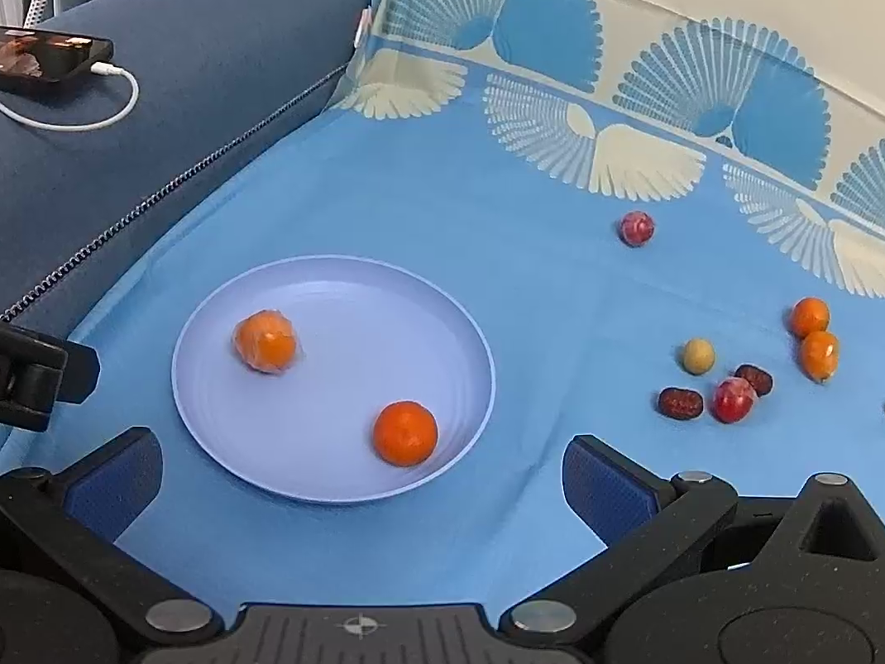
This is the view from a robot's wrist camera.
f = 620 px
- In a left-right flipped copy of this picture, which side would the orange fruit at pixel (407, 429) be on relative to the red fruit at pixel (733, 399), left or right?
A) right
B) left
- A
- If told to leave out the wider object, which of the orange fruit at pixel (407, 429) or the plate at pixel (379, 332) would you keep?
A) the orange fruit
B) the plate
- A
- Which would a vertical shutter slit moving right-to-left across the frame expose first, the orange fruit at pixel (407, 429) or the red fruit at pixel (733, 399)?
A) the red fruit
B) the orange fruit
- A
- For a close-range photo scan at the same distance, which of the plate at pixel (379, 332) or the orange fruit at pixel (407, 429) would take fewer shots to cover completely?
A) the plate
B) the orange fruit
- B
